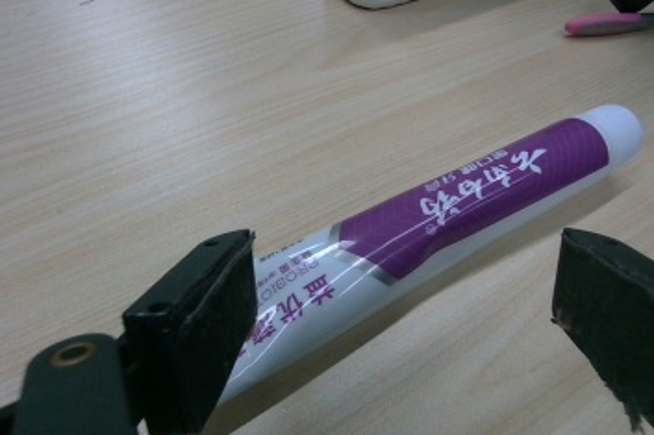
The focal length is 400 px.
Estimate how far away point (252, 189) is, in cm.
17.0
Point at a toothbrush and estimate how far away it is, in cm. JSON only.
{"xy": [612, 23], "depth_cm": 25.9}
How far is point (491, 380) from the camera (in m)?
0.127
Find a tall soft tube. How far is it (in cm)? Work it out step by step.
Location: (338, 274)
Opposite edges: (393, 198), (437, 273)
Span in pixels = sqrt((437 - 393)^2 + (273 - 198)^2) = 87 px
Physical span: about 3.0 cm
Depth = focal length * physical span / span in pixels = 400 * 3.0 / 87 = 13.8 cm
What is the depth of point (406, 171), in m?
0.180
